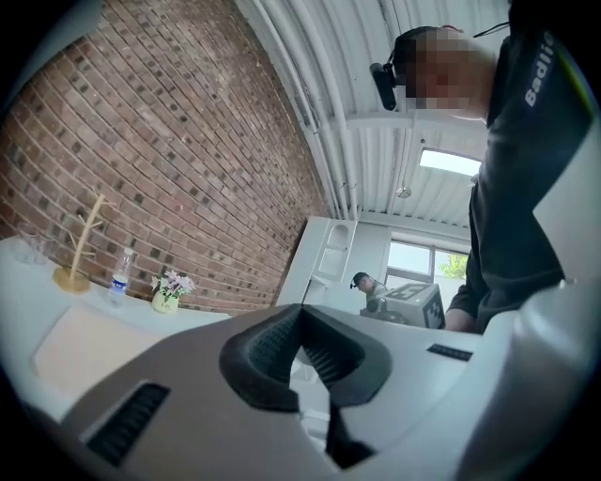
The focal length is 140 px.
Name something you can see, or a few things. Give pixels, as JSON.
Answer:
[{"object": "folder", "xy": [80, 343]}]

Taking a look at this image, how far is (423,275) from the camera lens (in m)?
2.290

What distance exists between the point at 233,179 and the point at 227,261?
0.525m

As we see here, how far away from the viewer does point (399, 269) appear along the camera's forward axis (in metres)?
2.486

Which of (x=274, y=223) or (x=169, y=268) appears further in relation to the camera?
(x=274, y=223)

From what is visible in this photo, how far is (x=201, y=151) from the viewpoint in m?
0.577

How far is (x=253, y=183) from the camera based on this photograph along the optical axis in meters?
0.935

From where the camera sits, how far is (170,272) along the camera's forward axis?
0.523 meters

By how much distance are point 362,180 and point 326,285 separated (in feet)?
5.678

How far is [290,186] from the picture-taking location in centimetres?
133.0

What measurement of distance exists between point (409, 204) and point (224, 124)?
2841 millimetres

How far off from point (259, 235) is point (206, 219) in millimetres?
455

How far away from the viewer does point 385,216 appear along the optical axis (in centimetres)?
261.0

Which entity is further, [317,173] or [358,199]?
[358,199]

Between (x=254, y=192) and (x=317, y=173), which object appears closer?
(x=254, y=192)

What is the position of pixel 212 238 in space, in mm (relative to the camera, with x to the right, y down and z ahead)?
(-508, 1, 750)

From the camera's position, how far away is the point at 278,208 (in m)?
1.237

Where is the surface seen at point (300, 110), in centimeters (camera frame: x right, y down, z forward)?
(-0.1, -126.1, 112.2)
